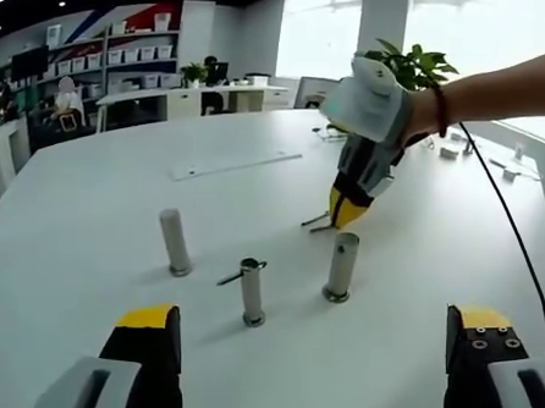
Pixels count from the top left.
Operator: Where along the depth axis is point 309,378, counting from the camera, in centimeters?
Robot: 16 cm.
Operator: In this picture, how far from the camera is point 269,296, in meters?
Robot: 0.23 m.
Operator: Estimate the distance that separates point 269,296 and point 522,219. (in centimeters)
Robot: 55 cm.
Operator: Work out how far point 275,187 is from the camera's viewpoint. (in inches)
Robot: 17 in.
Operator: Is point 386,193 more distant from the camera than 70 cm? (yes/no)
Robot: No.
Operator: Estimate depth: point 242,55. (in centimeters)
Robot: 474 cm.
